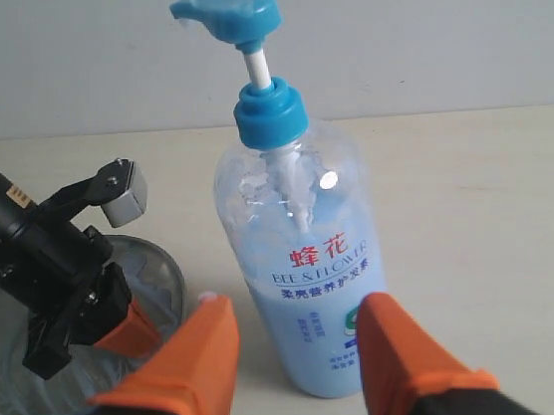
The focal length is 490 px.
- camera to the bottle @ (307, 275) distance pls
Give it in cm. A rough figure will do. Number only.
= 26
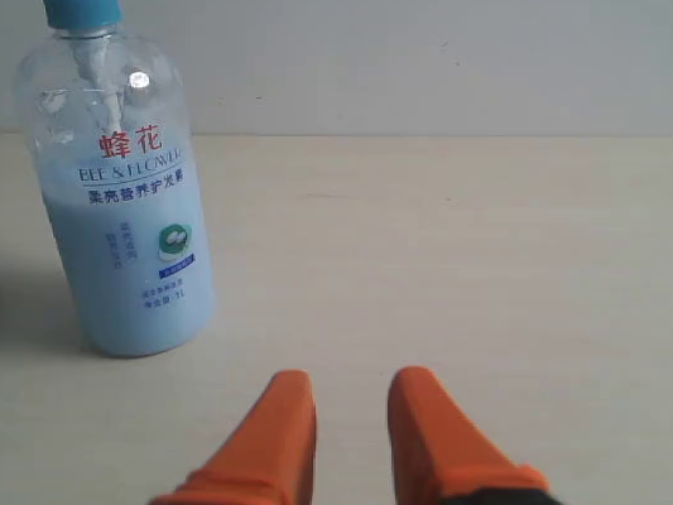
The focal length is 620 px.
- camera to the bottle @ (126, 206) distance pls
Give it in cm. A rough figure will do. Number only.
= 34
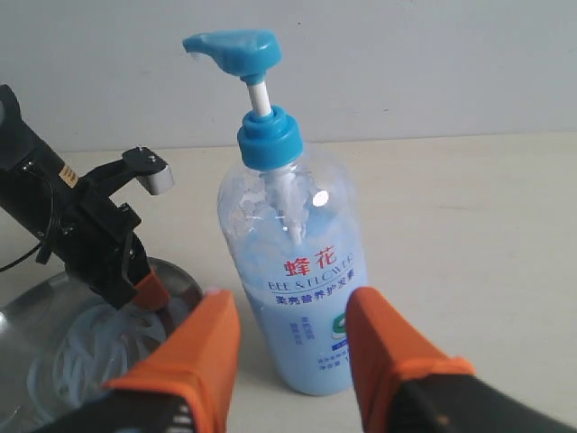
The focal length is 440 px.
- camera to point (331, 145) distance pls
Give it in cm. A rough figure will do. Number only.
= 61
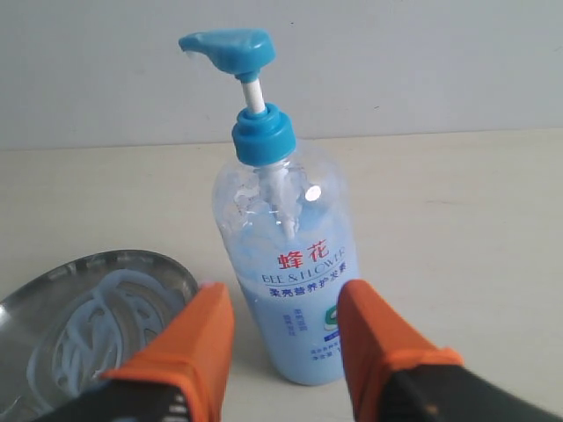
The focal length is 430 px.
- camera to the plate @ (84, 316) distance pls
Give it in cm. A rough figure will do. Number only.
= 42
